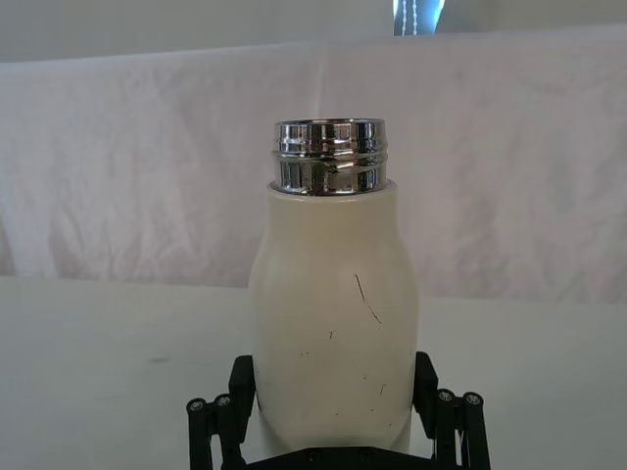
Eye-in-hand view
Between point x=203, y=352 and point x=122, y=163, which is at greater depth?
Point x=122, y=163.
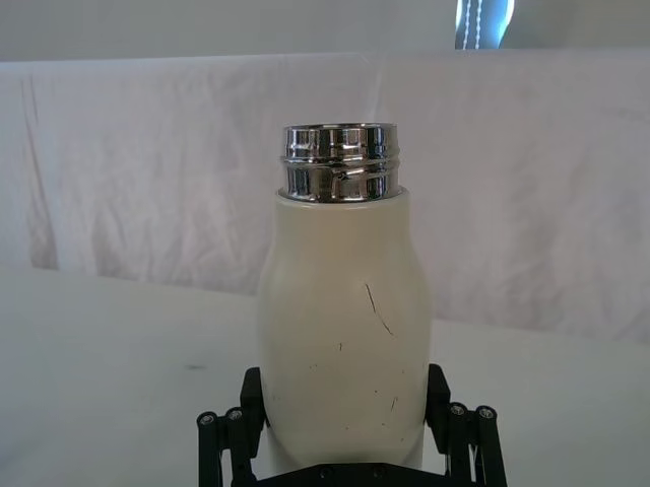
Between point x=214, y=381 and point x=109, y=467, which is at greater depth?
Point x=214, y=381.
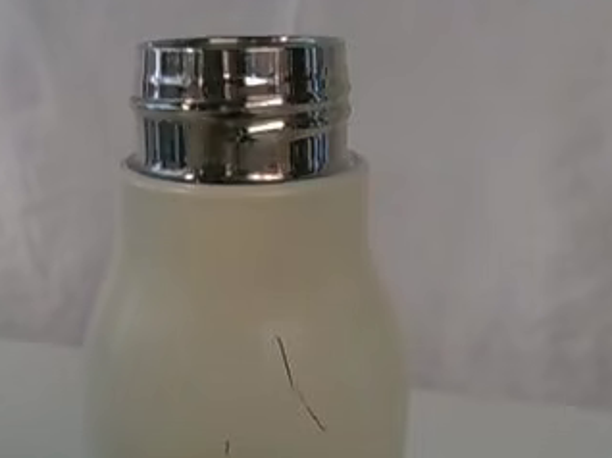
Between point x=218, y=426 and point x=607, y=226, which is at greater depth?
Point x=607, y=226.
